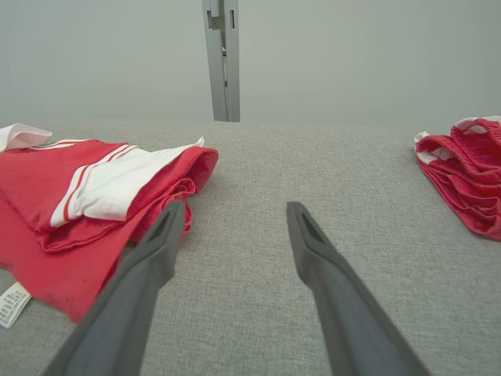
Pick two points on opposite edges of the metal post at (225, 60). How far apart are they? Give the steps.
True size ≈ 7.8 cm
Opposite edges: (208, 61), (239, 60)
Size in the image = √((239 − 208)² + (61 − 60)²) = 31 px
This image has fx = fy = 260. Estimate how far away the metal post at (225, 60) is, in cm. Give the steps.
Distance from the camera = focal length × true size ÷ size in the image = 260 × 7.8 ÷ 31 = 65.4 cm
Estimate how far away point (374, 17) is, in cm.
52.7
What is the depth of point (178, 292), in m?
0.177
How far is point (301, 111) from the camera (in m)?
0.672
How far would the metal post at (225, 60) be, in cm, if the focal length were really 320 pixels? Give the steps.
Distance from the camera = focal length × true size ÷ size in the image = 320 × 7.8 ÷ 31 = 80.5 cm
